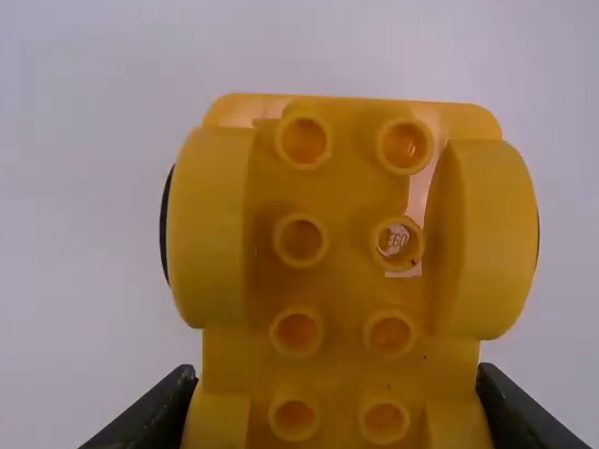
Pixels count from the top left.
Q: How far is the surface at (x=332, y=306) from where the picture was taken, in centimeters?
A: I'd estimate 7.5 centimeters.
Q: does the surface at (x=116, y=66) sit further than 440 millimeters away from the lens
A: No.
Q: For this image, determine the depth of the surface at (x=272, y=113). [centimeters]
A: Depth: 7.7 centimeters.
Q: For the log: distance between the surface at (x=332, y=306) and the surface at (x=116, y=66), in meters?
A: They're about 0.165 meters apart.
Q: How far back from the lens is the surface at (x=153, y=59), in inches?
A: Close to 7.4 inches.
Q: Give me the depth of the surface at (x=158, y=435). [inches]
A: Estimated at 2.8 inches.
